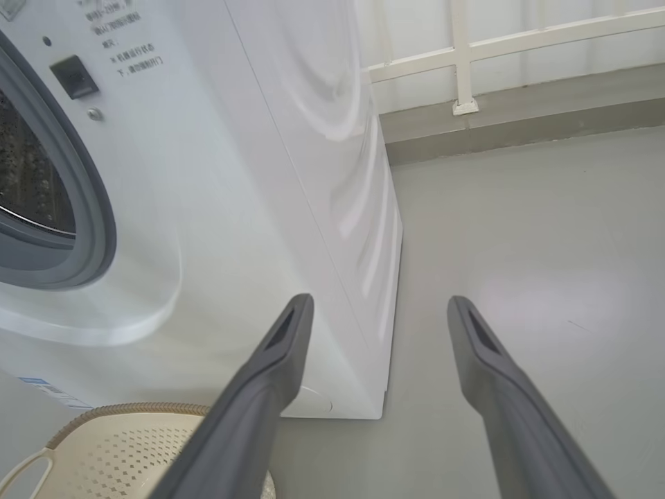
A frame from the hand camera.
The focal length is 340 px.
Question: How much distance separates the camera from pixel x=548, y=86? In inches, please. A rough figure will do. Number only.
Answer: 35

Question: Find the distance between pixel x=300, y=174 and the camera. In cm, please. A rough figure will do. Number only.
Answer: 26

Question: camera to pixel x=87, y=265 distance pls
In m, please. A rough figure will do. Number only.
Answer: 0.34

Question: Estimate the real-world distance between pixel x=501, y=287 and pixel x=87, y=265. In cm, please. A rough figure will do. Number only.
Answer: 54

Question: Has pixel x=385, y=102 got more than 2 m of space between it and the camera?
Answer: Nope

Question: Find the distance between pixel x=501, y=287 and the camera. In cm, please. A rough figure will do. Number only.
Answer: 54

